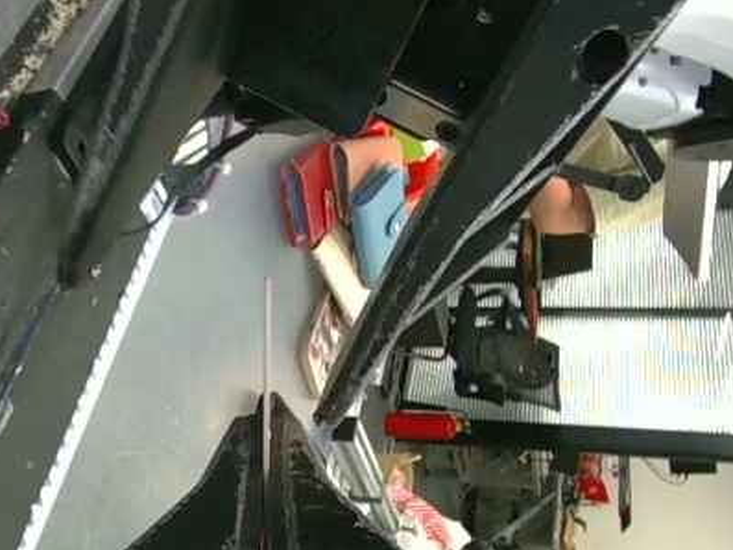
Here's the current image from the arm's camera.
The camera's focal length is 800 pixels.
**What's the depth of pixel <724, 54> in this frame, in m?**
0.410 meters

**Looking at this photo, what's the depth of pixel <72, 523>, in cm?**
40.1 centimeters

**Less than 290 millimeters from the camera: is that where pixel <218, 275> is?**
no

